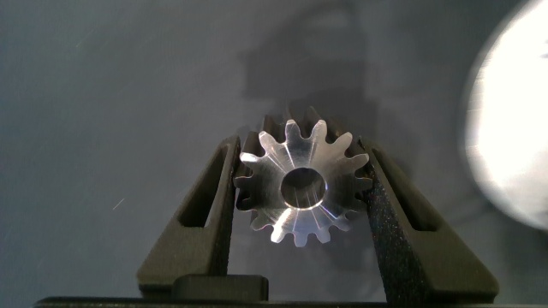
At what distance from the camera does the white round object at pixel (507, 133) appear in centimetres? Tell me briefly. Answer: Looks like 14.1 centimeters.
